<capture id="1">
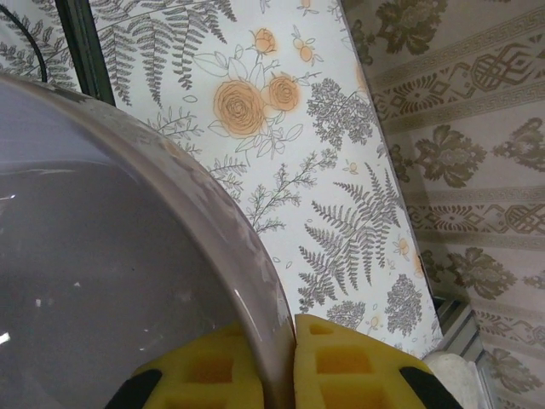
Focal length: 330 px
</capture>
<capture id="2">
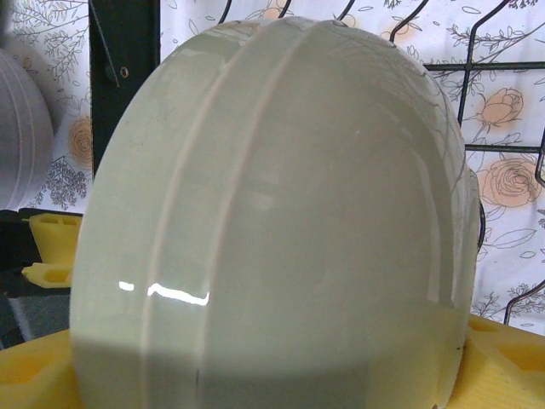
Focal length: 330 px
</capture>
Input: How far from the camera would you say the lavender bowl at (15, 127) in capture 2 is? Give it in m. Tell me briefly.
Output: It's 0.225m away.
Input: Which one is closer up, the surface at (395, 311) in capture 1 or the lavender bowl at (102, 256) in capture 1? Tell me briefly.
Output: I'd say the lavender bowl at (102, 256) in capture 1.
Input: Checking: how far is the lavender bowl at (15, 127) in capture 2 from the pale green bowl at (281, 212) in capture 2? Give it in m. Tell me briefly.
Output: 0.253m or so.
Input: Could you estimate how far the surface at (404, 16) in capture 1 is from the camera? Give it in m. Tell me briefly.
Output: It's roughly 0.314m from the lens.
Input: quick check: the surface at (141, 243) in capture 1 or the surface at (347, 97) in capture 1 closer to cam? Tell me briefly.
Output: The surface at (141, 243) in capture 1 is closer.
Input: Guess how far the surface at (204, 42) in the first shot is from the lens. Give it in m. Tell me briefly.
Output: Around 0.221m.
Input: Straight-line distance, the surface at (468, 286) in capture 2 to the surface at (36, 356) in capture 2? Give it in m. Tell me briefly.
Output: Best guess: 0.093m.
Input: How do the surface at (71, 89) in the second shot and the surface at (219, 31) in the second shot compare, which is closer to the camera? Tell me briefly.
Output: Looks like the surface at (219, 31) in the second shot.
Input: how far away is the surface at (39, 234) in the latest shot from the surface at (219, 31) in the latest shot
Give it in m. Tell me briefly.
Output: Best guess: 0.192m.
